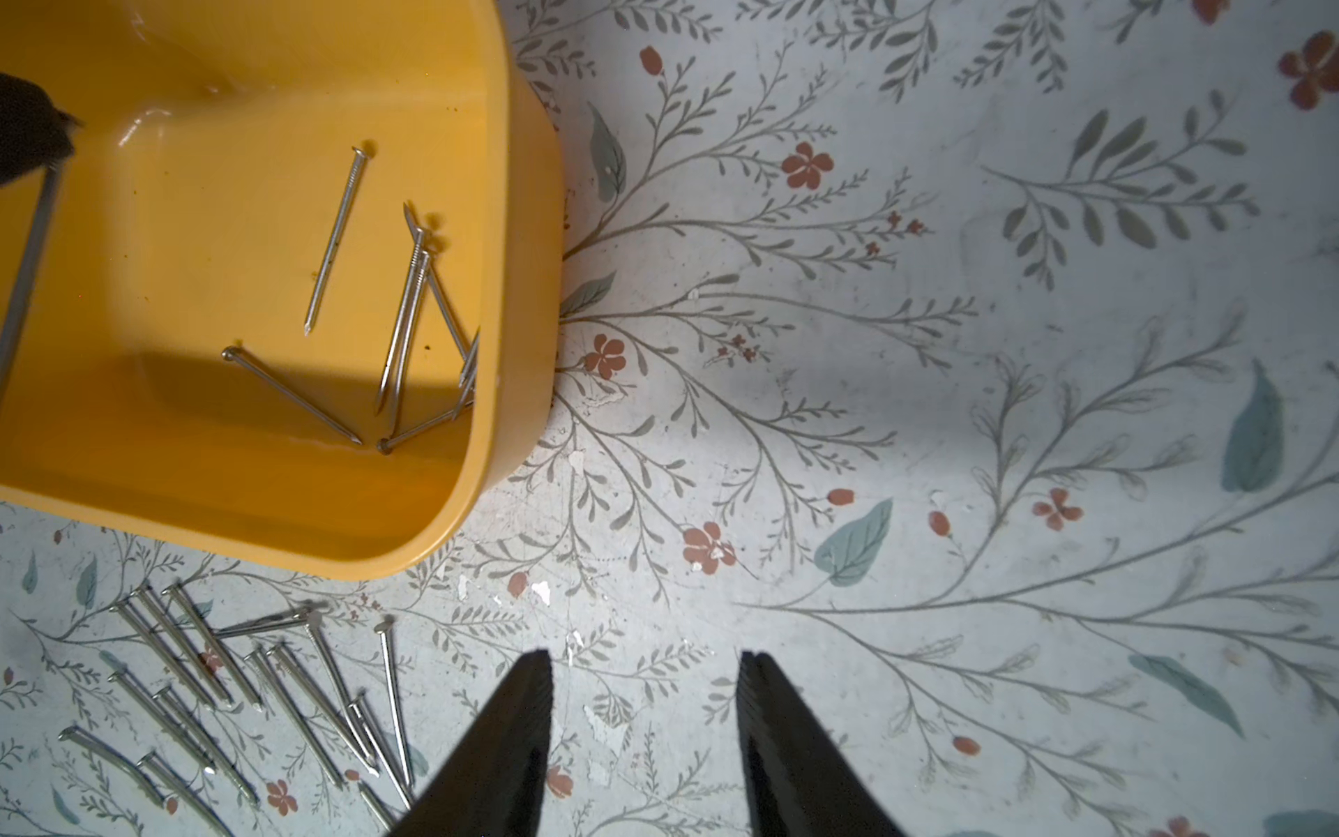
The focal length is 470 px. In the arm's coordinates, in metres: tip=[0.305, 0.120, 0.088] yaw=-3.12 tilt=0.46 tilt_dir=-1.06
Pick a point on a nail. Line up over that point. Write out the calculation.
Nail: at (360, 155)
Where the gripper would land: (703, 543)
Offset right in the image ≈ -0.137 m
Offset up in the image ≈ 0.138 m
Image right, in the arm's axes = (cos(yaw), sin(yaw)) = (cos(-3.12), sin(-3.12)) = (-1.000, -0.022)
Image up, in the arm's axes = (-sin(yaw), cos(yaw)) = (0.022, -1.000)
Move = offset right × image right + offset up × image up = -0.137 × (-1.000, -0.022) + 0.138 × (0.022, -1.000) = (0.140, -0.135) m
New position = tip + move = (0.305, 0.120) + (0.140, -0.135) = (0.445, -0.015) m
Length of the move = √(0.140² + (-0.135)²) = 0.194 m
Already lined up (within 0.02 m)? 0.194 ≥ 0.02, so no
